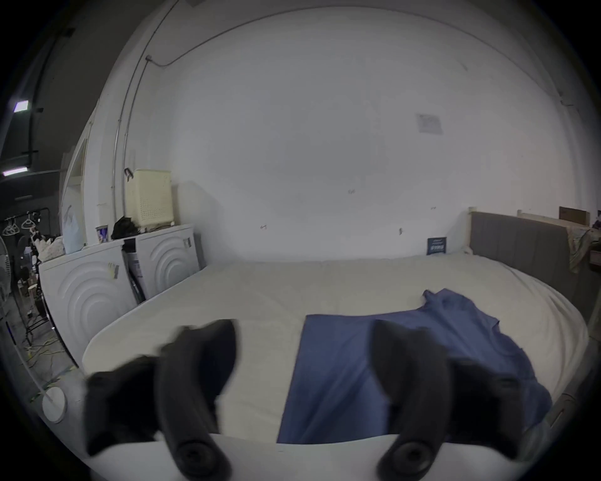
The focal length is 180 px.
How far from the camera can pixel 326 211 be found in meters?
1.191

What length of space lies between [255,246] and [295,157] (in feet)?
2.366

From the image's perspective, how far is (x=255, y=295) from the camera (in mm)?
749

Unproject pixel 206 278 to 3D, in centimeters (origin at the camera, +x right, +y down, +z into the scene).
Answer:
(-57.2, 22.5, 97.3)

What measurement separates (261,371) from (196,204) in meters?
1.469

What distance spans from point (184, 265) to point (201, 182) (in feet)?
2.346

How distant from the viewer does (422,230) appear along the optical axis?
1.081m

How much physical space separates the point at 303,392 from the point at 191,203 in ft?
5.333

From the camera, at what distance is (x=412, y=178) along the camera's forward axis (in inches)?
40.48

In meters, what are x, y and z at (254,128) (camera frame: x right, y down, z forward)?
(-0.353, -0.858, 1.156)

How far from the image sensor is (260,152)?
1190mm

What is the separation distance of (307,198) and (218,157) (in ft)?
2.707

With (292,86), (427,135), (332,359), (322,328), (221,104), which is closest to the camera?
(332,359)

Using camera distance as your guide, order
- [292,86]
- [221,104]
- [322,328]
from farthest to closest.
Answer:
1. [221,104]
2. [292,86]
3. [322,328]

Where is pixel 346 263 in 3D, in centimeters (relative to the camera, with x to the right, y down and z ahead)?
(28.4, 14.2, 108.7)

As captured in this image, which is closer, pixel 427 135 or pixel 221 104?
pixel 427 135

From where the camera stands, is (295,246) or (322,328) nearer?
(322,328)

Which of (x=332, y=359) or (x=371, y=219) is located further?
(x=371, y=219)

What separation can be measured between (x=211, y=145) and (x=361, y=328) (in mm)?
1620

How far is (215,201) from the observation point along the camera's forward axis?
133.9 cm

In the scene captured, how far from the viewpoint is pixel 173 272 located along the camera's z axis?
1040mm

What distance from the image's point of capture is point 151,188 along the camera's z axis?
105.1 cm

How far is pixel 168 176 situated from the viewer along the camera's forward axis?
1210 mm
